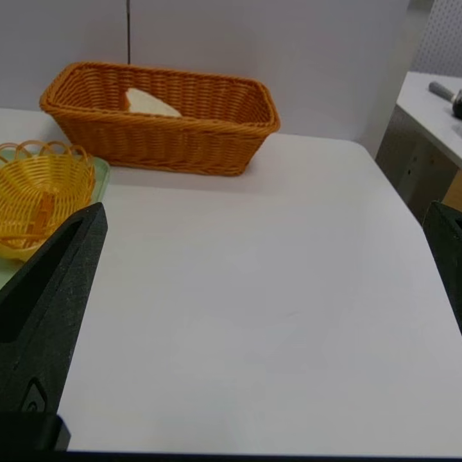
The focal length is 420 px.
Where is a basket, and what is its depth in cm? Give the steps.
Position in the image: (206, 142)
Endpoints: (40, 106), (273, 131)
Span in the image = √((273 − 40)² + (131 − 106)²) = 234 px
Physical span ≈ 27.0 cm
Distance = focal length × physical span ÷ span in the image = 420 × 27.0 ÷ 234 = 48.5 cm
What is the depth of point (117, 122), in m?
0.48
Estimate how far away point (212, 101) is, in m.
0.65
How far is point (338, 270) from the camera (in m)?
0.44
